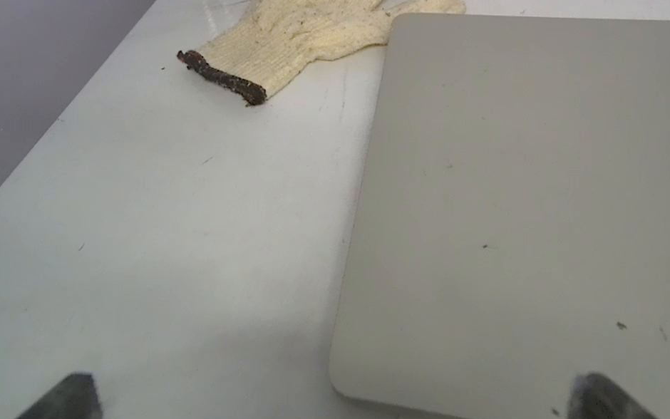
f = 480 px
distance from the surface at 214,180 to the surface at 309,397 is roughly 119 mm
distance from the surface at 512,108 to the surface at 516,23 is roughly 78 mm
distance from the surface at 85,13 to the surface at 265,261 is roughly 236 mm
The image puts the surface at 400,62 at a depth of 277 mm.
